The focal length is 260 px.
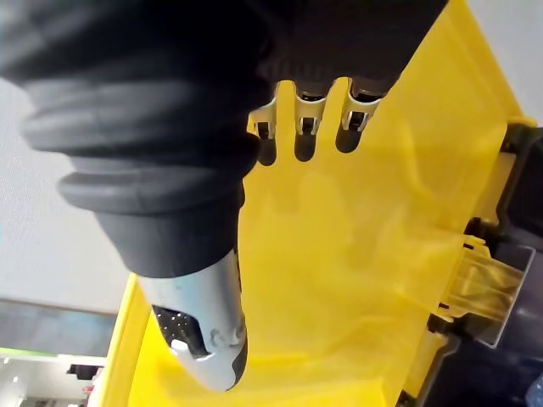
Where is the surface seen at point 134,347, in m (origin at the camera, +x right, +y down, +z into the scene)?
(-0.072, 0.073, 0.139)

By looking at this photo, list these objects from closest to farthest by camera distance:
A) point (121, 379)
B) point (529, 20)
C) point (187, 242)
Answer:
point (187, 242), point (121, 379), point (529, 20)

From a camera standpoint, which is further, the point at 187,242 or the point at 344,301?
the point at 344,301

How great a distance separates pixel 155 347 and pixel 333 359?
0.18m

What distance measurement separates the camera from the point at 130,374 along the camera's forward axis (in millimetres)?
143

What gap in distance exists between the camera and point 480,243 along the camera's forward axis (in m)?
0.26

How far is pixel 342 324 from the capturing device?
25.7 cm

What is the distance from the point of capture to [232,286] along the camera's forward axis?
6.1 centimetres

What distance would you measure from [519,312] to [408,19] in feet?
1.01

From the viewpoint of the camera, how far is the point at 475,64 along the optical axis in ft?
0.74

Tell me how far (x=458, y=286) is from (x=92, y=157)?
32.3 cm

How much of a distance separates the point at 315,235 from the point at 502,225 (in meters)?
0.19

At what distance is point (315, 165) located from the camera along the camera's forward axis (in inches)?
7.91

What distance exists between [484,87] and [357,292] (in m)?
0.22

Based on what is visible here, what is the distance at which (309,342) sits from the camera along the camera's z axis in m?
0.24

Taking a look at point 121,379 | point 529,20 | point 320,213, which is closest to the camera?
point 121,379

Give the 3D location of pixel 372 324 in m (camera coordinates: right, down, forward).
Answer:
(0.110, 0.116, 0.267)

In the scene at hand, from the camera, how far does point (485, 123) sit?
24.5 cm

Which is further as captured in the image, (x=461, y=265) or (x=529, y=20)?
(x=529, y=20)

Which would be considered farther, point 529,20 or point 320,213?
point 529,20

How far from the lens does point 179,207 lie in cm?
4.8

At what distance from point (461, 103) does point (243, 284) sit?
25.2 centimetres

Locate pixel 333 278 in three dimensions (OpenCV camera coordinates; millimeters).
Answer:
(63, 62, 243)
